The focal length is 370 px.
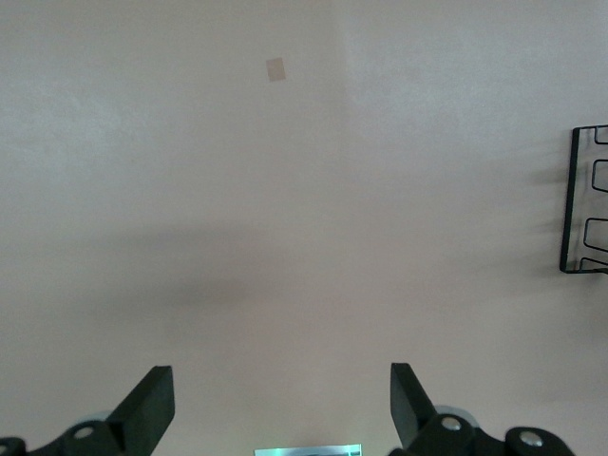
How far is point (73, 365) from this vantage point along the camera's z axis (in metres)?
0.628

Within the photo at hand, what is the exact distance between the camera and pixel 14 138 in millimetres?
548

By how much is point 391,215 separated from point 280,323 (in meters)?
0.252

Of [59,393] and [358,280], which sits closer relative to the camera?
[358,280]

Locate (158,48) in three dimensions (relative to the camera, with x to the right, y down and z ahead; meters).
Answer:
(-0.212, -0.261, 0.521)

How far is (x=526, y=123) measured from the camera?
0.541 metres

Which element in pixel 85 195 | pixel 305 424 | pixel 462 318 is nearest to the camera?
pixel 85 195

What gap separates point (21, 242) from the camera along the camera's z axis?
0.582 metres

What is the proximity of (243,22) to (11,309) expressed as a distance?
1.938 feet

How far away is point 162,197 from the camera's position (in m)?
0.566

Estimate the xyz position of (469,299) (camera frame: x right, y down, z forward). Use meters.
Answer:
(0.266, 0.111, 0.600)

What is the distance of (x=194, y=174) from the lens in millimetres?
559

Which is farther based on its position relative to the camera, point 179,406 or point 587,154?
point 179,406

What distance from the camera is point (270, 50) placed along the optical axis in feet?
1.710

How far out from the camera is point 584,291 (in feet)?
1.956

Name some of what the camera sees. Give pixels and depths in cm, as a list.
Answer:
- rack [581,203]: 56.5 cm

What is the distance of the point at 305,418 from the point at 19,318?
514 mm

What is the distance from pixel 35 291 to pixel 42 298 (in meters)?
0.016
